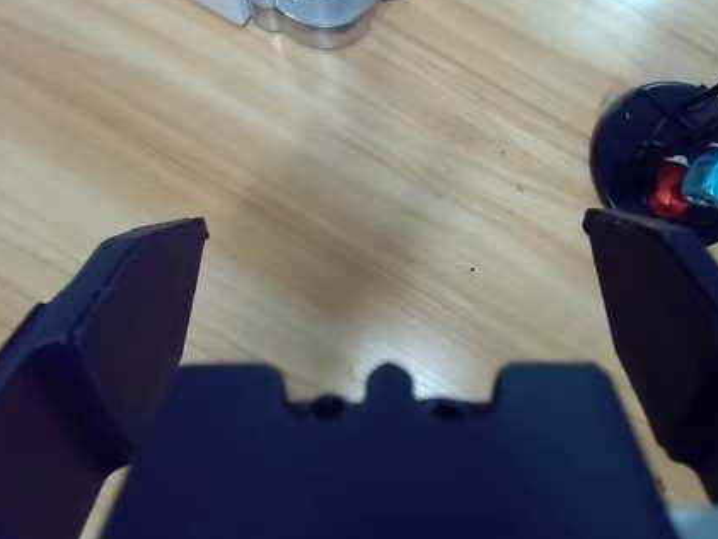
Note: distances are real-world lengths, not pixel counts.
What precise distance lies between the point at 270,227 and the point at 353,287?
0.204 ft

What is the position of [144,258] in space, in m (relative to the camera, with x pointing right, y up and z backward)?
(-0.039, 0.002, -0.094)

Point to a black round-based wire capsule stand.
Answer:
(681,162)

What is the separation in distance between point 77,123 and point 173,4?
9.5 cm

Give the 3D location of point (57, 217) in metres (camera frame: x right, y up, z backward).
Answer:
(-0.176, 0.031, -0.305)

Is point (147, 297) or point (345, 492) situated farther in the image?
point (147, 297)

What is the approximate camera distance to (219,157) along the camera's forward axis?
311 millimetres

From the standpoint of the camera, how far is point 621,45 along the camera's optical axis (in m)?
0.33

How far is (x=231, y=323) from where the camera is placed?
0.997 ft

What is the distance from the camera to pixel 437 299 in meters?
0.31

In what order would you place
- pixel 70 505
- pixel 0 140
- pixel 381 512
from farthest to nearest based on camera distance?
pixel 0 140, pixel 70 505, pixel 381 512

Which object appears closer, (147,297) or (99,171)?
(147,297)

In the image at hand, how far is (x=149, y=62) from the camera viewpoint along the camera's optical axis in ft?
1.03

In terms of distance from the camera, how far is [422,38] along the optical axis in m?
0.32

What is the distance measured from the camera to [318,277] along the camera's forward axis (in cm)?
30.8

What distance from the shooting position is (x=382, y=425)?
51 mm

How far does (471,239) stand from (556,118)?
10.0cm

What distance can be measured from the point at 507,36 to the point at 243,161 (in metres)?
0.19
